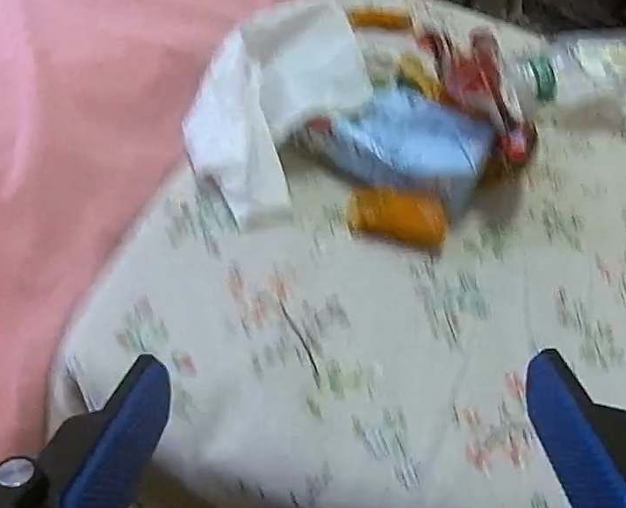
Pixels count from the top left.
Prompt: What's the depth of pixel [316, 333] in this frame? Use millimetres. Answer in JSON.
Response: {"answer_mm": 231}

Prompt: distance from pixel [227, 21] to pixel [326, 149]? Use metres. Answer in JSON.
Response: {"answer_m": 0.149}

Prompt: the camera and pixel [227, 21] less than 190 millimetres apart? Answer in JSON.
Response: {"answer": false}

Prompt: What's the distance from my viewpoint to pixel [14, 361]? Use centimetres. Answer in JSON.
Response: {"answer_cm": 19.6}

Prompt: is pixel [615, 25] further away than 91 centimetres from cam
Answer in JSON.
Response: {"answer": true}

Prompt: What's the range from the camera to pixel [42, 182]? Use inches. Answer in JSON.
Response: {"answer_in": 9.3}

